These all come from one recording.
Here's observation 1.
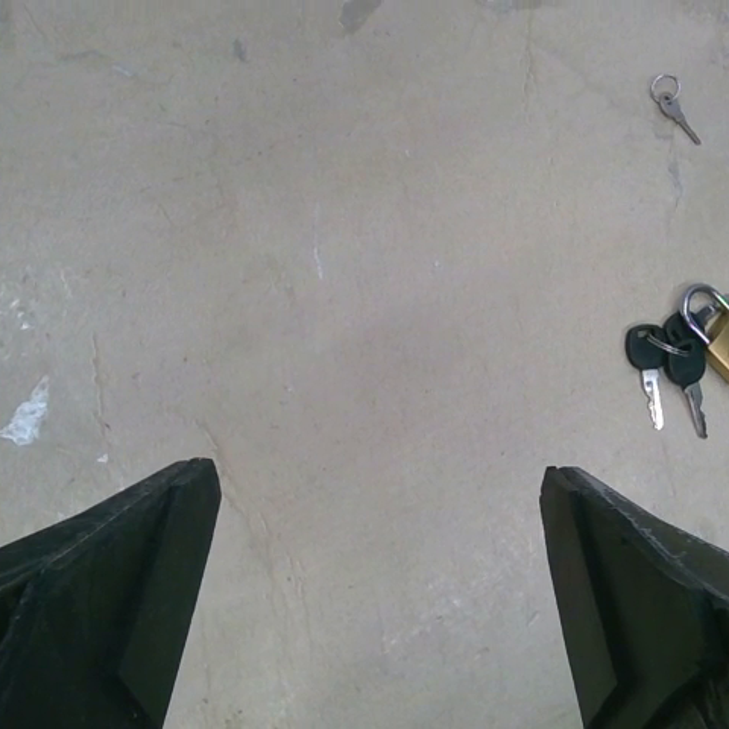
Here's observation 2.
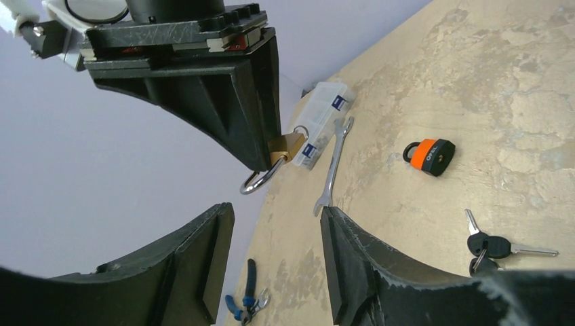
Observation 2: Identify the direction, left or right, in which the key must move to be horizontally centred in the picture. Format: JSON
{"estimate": "left"}

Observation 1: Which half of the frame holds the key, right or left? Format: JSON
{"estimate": "right"}

